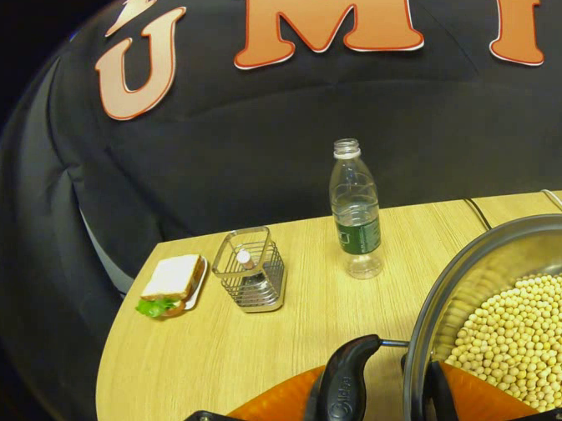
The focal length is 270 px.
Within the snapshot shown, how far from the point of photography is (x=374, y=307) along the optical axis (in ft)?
1.058

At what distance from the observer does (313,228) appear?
52.9cm

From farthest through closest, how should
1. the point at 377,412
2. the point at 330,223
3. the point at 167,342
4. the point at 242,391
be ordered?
the point at 330,223 → the point at 167,342 → the point at 242,391 → the point at 377,412

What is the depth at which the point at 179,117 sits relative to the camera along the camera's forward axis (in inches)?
22.16

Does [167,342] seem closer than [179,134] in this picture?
Yes

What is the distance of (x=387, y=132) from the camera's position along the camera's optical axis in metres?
0.533

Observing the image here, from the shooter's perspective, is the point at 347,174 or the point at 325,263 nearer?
the point at 347,174

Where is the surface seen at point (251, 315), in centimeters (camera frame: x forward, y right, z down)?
(37.6, -5.4, 17.4)

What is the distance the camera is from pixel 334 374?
103mm

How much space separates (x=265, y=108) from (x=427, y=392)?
583 mm

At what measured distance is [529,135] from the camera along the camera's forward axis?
450 millimetres

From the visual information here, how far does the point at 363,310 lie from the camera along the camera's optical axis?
323mm

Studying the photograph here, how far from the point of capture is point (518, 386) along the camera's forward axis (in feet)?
0.283

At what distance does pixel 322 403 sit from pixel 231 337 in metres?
0.301

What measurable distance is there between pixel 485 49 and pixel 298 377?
725 millimetres

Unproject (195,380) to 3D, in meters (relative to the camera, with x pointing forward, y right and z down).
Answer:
(0.293, -0.147, 0.251)

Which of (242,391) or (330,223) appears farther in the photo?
(330,223)

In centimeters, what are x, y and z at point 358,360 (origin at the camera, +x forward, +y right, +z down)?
(11.1, 3.4, 8.6)

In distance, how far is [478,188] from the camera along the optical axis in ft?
1.882

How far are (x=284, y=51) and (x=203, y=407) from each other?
680 mm

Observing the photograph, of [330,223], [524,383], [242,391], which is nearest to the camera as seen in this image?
[524,383]

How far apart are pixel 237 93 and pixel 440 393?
60.9 centimetres

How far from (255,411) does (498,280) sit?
19.9 centimetres
